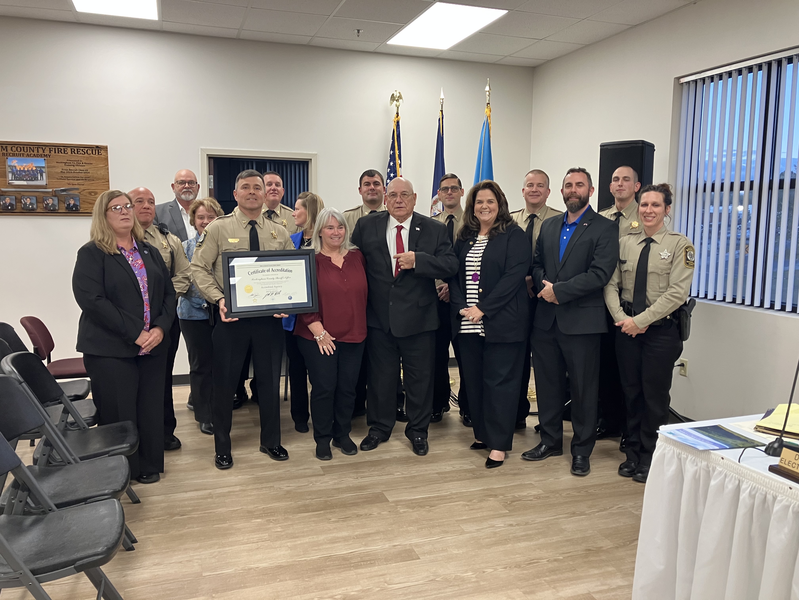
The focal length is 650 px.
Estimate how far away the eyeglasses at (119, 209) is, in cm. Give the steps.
Opposite edges: (107, 209), (133, 206)
True size ≈ 14.4 cm
Size in pixels = √((133 − 107)² + (209 − 206)²) = 26 px
Distance from the camera = focal length × true size / size in pixels = 650 × 14.4 / 26 = 360.0 cm
